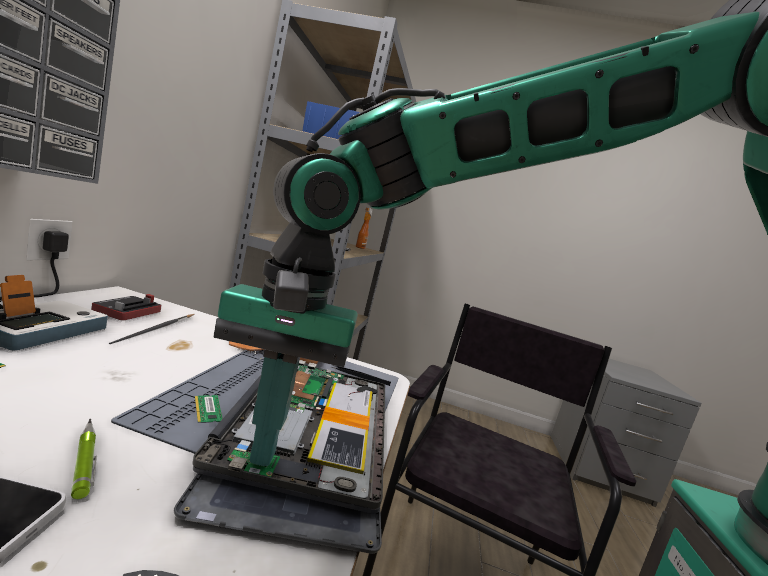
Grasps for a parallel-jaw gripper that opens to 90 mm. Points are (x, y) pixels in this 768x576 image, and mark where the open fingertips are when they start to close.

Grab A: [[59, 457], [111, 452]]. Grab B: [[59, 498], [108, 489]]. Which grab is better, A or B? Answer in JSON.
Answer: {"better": "A", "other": "off_balance"}

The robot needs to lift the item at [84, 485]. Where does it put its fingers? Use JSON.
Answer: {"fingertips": [[62, 460], [107, 454]]}

